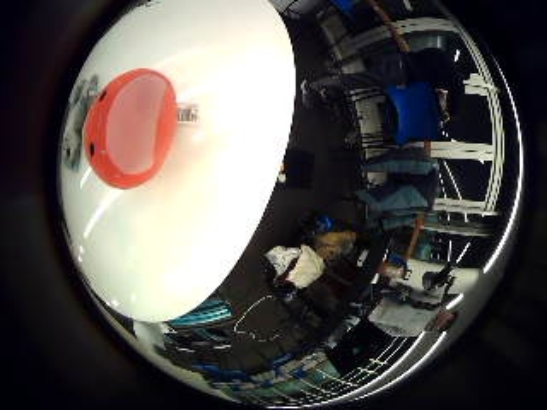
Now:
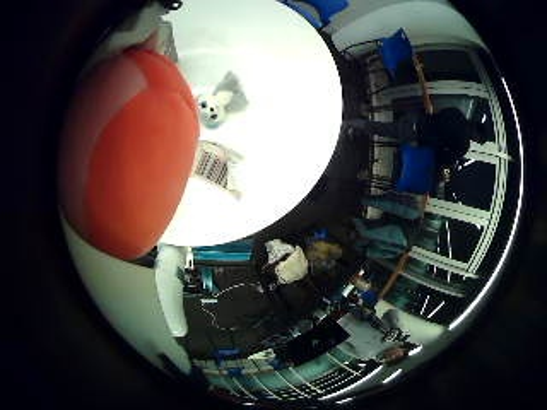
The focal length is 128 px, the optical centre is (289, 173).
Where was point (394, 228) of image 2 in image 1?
[407, 189]
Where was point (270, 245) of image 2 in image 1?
[272, 255]
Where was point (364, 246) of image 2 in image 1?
[379, 219]
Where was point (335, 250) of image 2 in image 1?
[348, 236]
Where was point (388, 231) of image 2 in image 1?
[403, 195]
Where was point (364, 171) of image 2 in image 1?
[352, 133]
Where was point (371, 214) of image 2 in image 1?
[374, 179]
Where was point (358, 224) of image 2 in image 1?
[364, 197]
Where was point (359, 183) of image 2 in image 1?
[350, 148]
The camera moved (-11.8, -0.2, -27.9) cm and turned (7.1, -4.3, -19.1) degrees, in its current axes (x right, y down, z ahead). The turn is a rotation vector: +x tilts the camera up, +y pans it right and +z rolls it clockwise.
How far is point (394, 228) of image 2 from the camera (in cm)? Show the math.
In image 1: (407, 189)
Lens distortion: too large to triangulate
Depth by eye ≈ 92.8 cm
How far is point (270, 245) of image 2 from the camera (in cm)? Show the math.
In image 1: (272, 255)
Lens distortion: too large to triangulate
Depth by eye ≈ 112.7 cm
